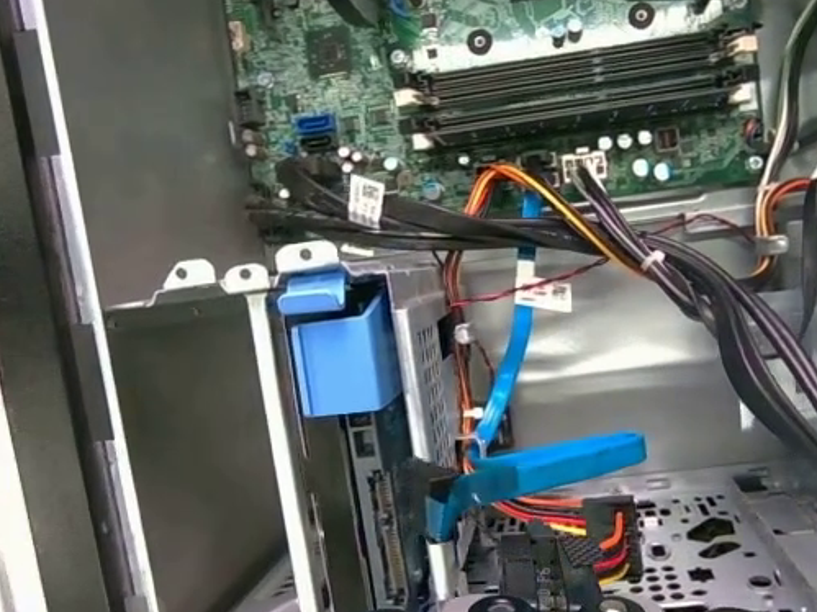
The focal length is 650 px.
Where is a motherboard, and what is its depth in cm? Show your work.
Location: (418, 51)
Edges: (234, 62), (757, 62)
Size in the image = 757 - 234 = 523 px
Actual size ≈ 24.3 cm
Distance = focal length × actual size / size in the image = 650 × 24.3 / 523 = 30.2 cm
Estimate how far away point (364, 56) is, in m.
0.31
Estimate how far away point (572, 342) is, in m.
0.33
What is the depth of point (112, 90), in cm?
19.9
